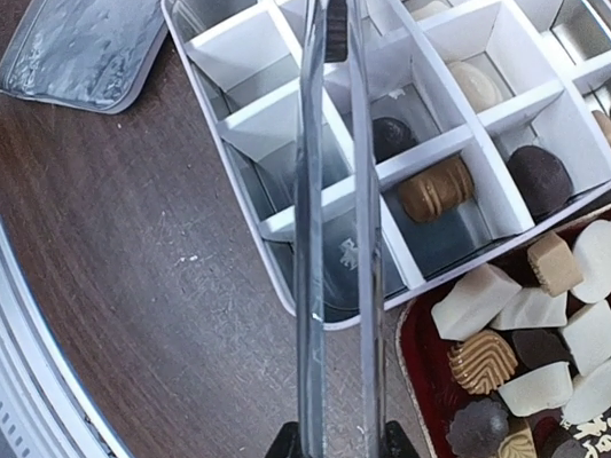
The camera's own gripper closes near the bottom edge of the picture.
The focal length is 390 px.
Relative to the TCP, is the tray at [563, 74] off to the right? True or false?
true

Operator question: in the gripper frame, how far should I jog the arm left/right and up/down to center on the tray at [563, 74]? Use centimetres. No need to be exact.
Aligning the claw with the tray at [563, 74] in the gripper's frame takes 9 cm to the right and 9 cm up.

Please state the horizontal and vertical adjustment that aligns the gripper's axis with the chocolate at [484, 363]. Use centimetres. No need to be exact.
Move the gripper 6 cm to the right and 3 cm down.

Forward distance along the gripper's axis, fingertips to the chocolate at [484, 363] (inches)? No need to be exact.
Looks like 2 in.

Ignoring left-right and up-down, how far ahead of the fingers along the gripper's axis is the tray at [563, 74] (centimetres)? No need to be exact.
The tray at [563, 74] is 8 cm ahead.

